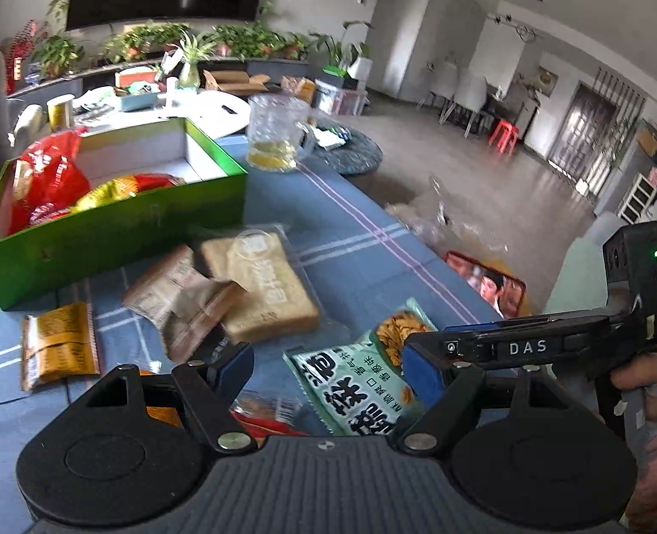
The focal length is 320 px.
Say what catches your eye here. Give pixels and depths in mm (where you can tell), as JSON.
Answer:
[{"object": "orange-gold packet", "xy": [59, 342], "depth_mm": 167}, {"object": "green box", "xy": [114, 232], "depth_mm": 228}, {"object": "round white table", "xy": [216, 113], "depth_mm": 901}, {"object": "glass mug", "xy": [280, 134]}, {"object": "wrapped bread loaf", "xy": [259, 283], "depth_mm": 245}]

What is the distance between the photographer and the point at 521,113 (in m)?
4.287

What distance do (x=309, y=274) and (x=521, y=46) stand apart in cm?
585.8

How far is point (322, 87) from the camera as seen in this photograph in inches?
101.62

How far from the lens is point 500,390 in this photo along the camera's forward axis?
0.083 meters

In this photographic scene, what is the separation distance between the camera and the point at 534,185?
3.242 meters

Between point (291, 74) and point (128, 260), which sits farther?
point (291, 74)

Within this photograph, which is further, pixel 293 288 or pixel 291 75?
pixel 291 75

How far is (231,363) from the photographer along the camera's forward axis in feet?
0.354

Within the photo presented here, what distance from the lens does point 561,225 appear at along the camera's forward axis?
255.0 cm

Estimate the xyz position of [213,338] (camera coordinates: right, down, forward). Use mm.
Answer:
(-83, 51, 217)

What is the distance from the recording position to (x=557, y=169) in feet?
14.242

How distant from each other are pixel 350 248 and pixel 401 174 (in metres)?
1.914

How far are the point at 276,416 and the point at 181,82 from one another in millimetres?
1330

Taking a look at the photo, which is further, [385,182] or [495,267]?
[385,182]

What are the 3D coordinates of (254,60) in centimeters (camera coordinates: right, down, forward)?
(-62.0, -173.9, 222.0)

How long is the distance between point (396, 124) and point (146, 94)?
9.481 feet

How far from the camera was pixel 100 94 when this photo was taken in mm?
815
